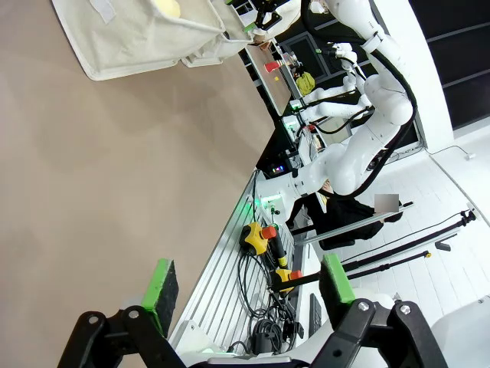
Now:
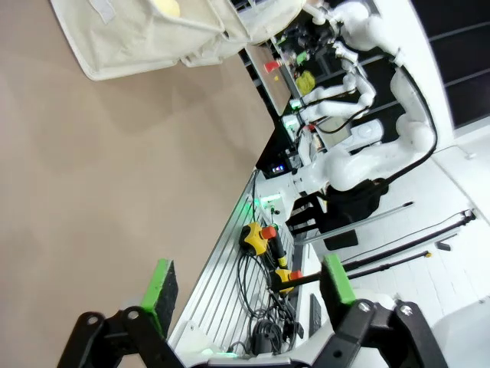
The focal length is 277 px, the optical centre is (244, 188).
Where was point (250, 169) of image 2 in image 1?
[251, 170]
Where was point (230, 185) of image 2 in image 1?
[230, 186]
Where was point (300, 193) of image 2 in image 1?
[300, 193]
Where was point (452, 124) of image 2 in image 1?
[451, 125]
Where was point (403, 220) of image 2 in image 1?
[403, 220]
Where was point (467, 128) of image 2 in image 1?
[467, 128]
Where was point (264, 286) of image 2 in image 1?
[264, 286]
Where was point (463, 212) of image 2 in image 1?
[463, 213]
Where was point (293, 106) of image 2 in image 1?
[293, 107]
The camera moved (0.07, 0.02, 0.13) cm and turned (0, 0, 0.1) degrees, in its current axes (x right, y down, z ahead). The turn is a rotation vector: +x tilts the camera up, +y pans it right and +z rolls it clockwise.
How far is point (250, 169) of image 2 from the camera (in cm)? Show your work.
Match in image 1: (251, 170)
Lens distortion: small
Without the rotation = (251, 170) rotated by (0, 0, -0.1) degrees = (251, 170)
Shift in x = 251 − 250 = 1 px, too small to triangulate
Depth by eye ≈ 71.9 cm
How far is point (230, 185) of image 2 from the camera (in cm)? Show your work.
Match in image 1: (230, 186)
Lens distortion: small
Without the rotation = (230, 186) rotated by (0, 0, -0.1) degrees = (230, 186)
Shift in y = 186 − 185 = 1 px, too small to triangulate
Depth by eye ≈ 58.1 cm
